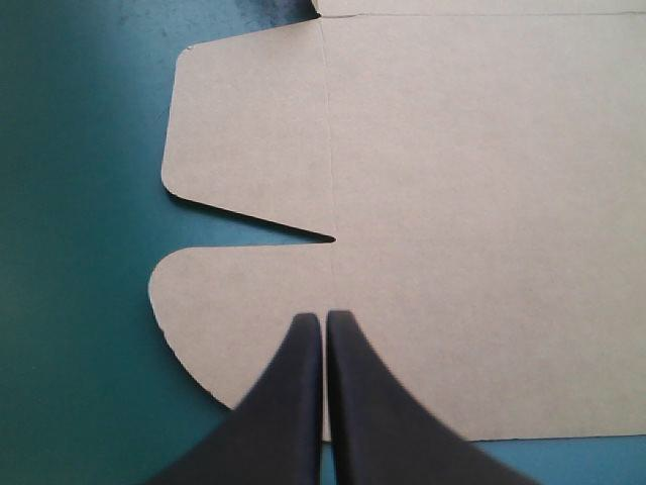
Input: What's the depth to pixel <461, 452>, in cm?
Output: 6.4 centimetres
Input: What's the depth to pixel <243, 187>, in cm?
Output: 29.0 centimetres
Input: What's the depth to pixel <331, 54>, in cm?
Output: 34.3 centimetres
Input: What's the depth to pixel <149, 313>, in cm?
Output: 25.2 centimetres
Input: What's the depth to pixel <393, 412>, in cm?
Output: 7.5 centimetres
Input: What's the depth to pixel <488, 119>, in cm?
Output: 31.8 centimetres
